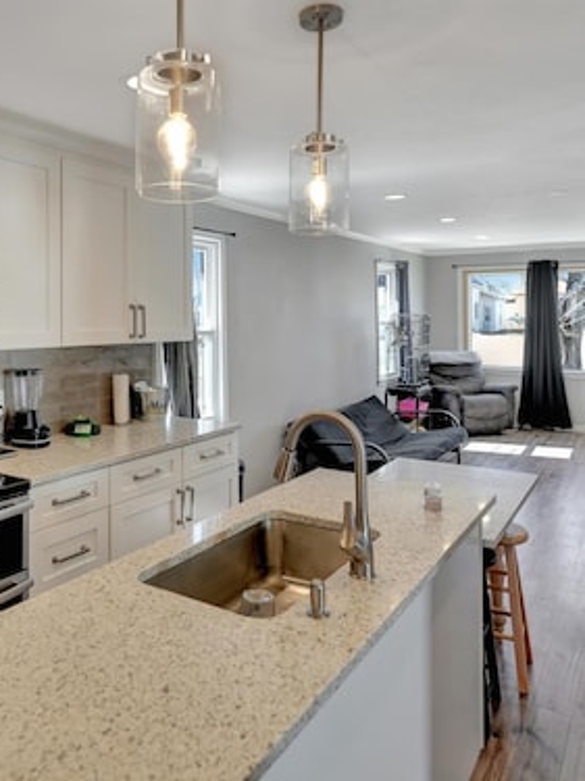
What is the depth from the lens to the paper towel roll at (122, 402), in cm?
359.2
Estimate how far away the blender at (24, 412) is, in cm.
306.8
